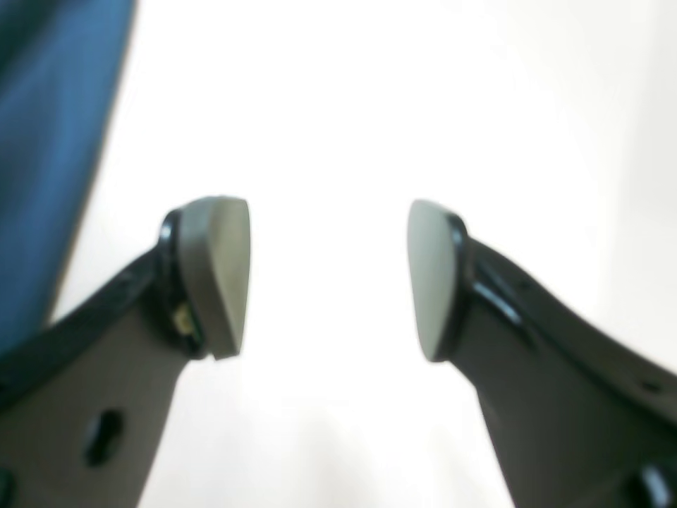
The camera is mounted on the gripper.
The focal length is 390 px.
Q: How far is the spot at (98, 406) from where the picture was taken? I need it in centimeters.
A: 6.3 centimeters.
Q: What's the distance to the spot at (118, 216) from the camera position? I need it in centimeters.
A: 20.3 centimeters.
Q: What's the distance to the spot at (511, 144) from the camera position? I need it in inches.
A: 10.2 inches.
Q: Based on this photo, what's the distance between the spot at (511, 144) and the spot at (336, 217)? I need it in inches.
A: 5.2 inches.
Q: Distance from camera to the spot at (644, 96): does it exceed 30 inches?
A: No.
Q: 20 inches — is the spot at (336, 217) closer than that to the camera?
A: Yes.
